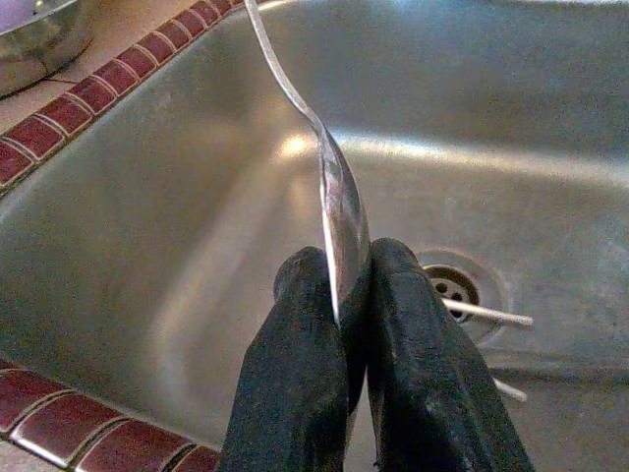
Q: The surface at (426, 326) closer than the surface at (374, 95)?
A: yes
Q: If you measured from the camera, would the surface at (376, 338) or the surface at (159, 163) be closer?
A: the surface at (376, 338)
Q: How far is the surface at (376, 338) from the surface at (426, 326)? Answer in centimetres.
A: 1.0 cm
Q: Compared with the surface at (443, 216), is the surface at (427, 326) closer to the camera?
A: yes
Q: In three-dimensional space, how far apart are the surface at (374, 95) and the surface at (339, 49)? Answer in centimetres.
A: 5.0 cm
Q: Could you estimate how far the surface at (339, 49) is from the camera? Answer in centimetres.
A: 32.6 cm
